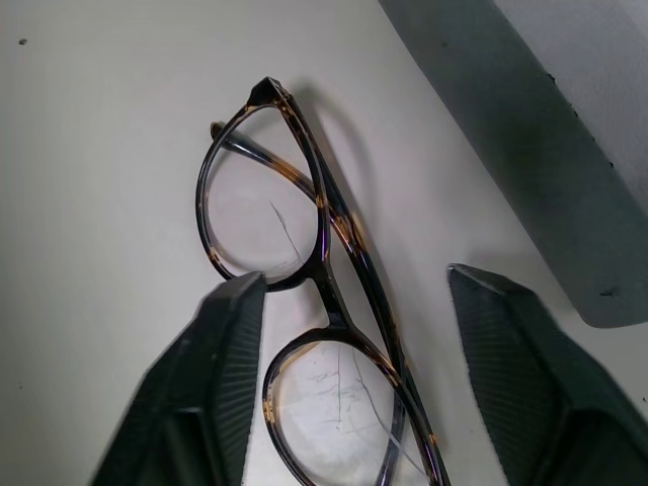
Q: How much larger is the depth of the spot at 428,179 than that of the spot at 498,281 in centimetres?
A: approximately 3.8 cm
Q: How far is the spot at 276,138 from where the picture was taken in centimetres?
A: approximately 13.1 cm
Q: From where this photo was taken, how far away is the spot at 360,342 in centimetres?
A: approximately 12.0 cm
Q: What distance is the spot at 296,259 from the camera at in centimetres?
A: approximately 12.7 cm
